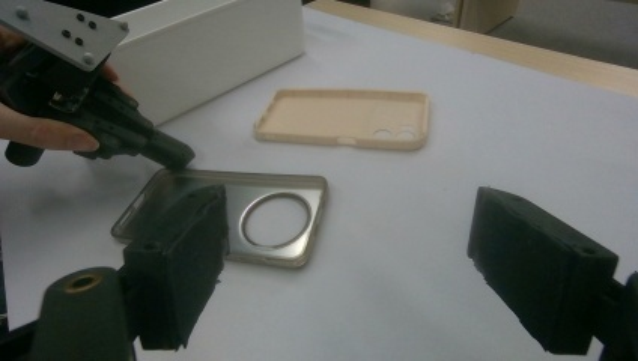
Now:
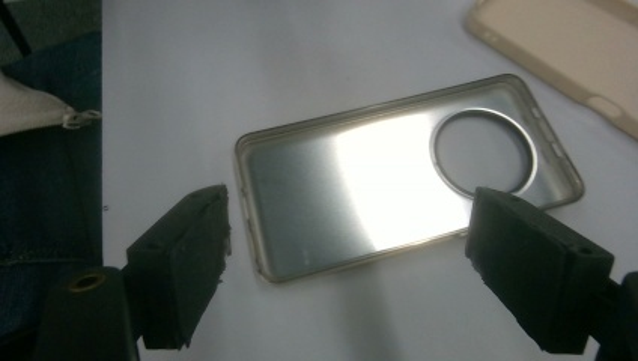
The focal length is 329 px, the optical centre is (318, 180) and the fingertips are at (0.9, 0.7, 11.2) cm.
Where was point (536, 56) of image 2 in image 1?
[298, 134]
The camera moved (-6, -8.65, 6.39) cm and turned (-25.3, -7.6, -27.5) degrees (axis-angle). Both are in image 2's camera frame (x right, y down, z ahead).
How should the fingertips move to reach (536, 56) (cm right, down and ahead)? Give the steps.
Match in image 1: (298, 134)
Lens distortion: small
Without the rotation = (298, 134) rotated by (25.3, 7.6, 27.5) degrees = (408, -24)
Shift in x = 408 - 536 = -128 px
Pixels from centre = 408 - 318 = 90 px
Depth = (focal length · move right - pixels from centre · move ahead) / shift = (329 · (-6) - 90 · 6.39) / (-128) = (-1974 - 575.1) / (-128) = -2549.1 / (-128) = 19.9 cm
Right of the camera ≈ 13.4 cm
Down from the camera ≈ -7.6 cm
From the fingertips = (right, down, depth) - fingertips = (13.4, -7.6, 19.9) - (0.9, 0.7, 11.2) = (12.5, -8.3, 8.7) cm
Between the fingers? no
